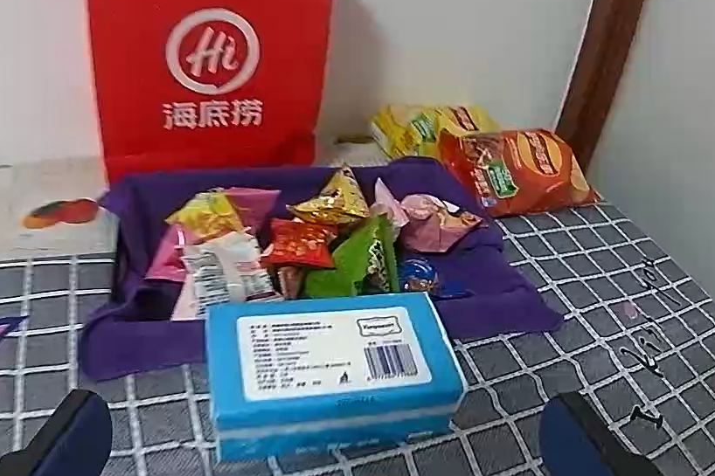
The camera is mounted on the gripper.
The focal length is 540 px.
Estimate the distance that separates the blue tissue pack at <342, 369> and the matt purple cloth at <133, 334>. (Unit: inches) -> 5.8 in.
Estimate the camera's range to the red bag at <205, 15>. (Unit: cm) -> 43.9 cm.
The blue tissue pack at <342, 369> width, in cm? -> 9.7 cm.
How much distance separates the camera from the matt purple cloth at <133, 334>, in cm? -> 35.3 cm.
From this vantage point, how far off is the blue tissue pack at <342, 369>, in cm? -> 32.0 cm.
